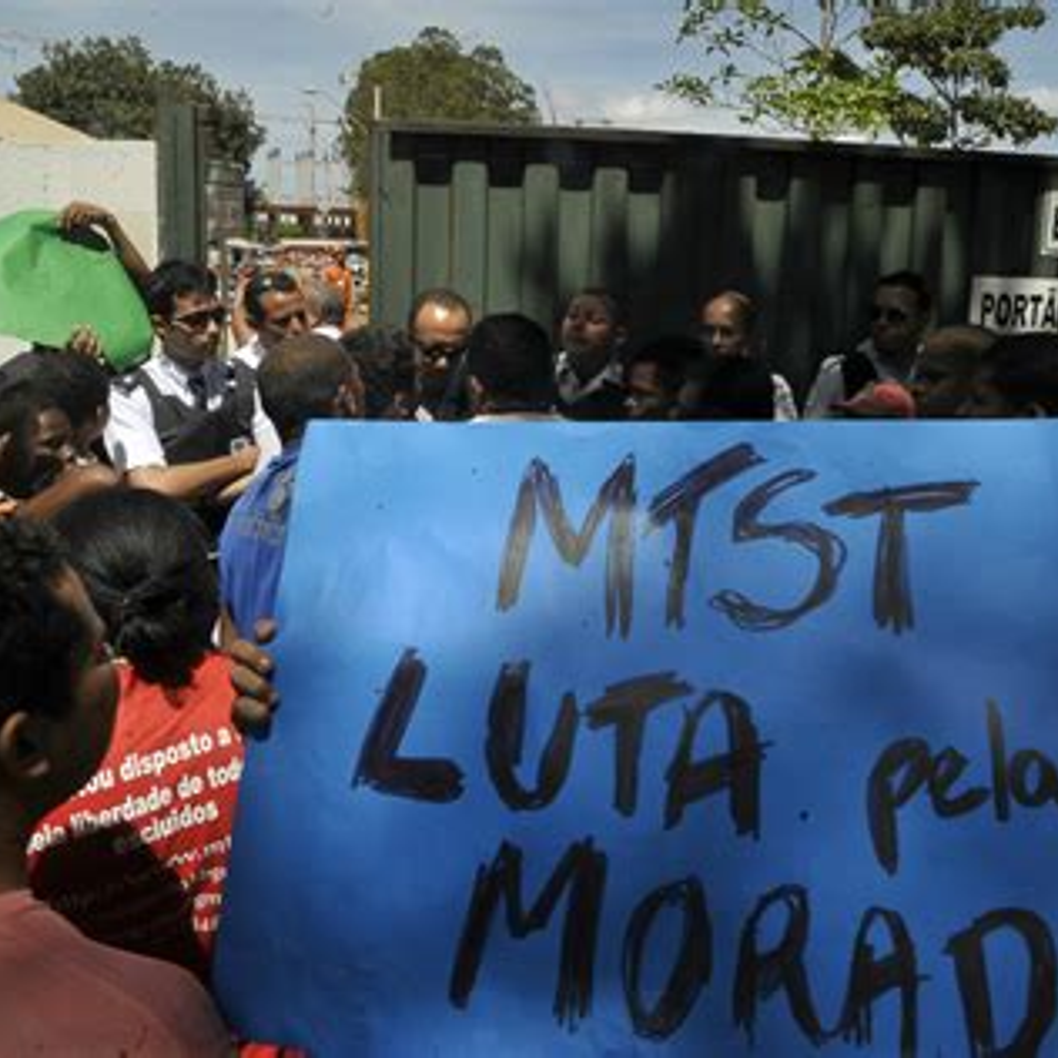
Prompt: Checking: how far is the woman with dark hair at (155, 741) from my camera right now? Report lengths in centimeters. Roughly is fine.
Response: 307 centimeters

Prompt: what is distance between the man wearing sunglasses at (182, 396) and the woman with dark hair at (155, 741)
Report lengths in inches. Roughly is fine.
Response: 80 inches

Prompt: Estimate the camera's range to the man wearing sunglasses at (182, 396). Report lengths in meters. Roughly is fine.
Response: 4.98 meters

